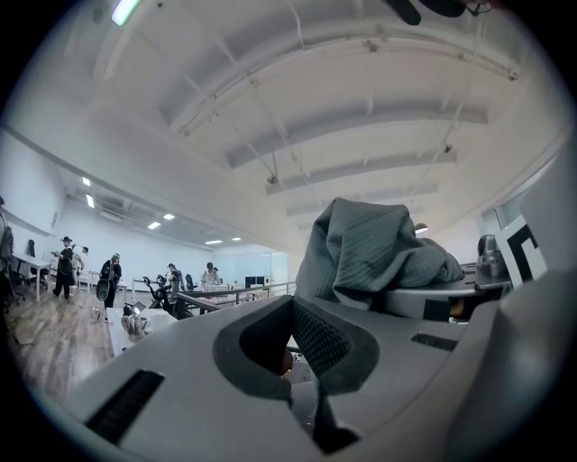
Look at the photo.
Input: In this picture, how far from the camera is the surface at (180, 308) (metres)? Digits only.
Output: 1.42
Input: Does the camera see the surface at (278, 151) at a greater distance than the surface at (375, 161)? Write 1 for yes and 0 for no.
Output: 0
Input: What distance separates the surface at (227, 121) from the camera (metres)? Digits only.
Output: 1.75
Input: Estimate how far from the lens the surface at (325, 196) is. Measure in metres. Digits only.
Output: 4.41
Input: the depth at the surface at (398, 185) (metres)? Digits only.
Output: 3.62
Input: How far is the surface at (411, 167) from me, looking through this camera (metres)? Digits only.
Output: 2.77
